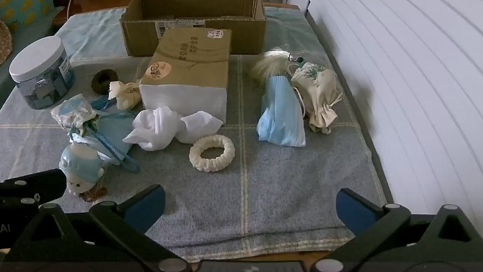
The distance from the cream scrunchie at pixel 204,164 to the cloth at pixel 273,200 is 77 millimeters.
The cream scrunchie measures 48 millimeters across.
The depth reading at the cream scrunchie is 260 millimeters.
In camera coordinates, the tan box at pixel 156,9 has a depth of 454 millimeters.
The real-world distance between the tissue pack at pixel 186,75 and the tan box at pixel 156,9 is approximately 275 millimeters.
